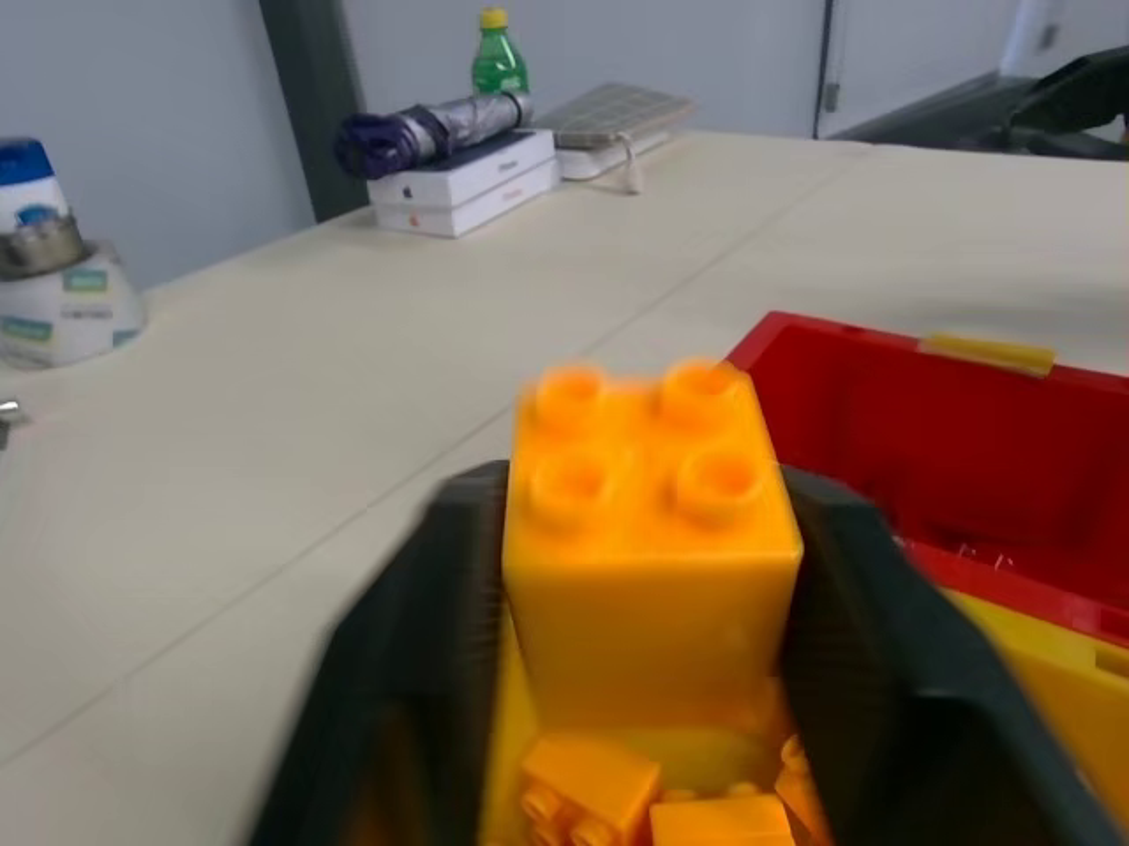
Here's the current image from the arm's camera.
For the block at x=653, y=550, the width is 32 mm.
